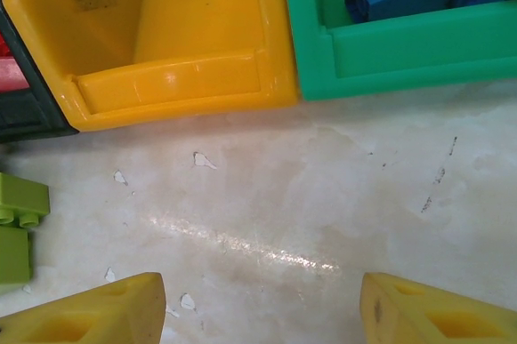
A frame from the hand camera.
The orange-yellow bin seen at (131, 47) would linger in the frame longest under a pan in which direction, left or right?
Left
Sharing only one half of the picture, right or left, which half would mostly leave out the lime green lego seen at (3, 247)?
Right
